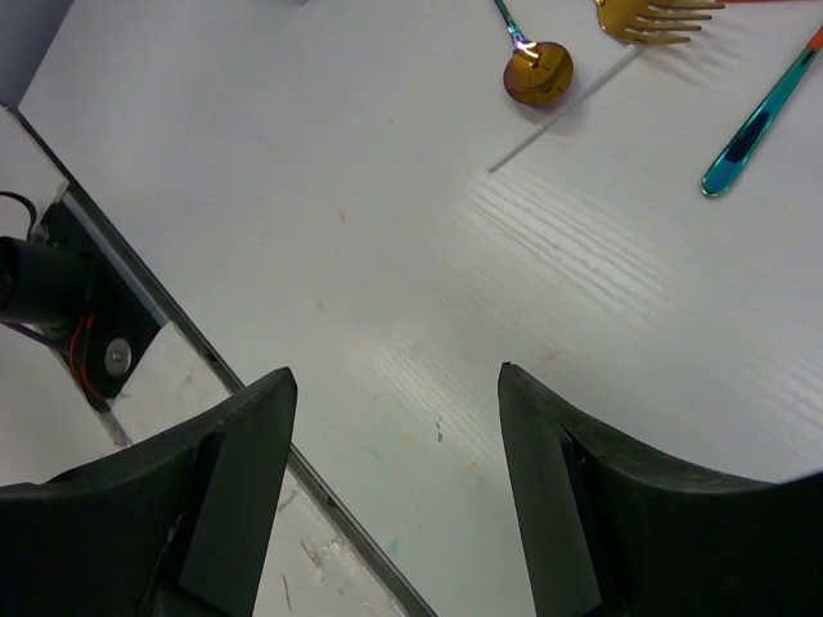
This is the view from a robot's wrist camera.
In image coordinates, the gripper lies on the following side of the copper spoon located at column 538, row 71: left.
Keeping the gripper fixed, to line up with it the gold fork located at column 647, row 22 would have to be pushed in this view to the left.
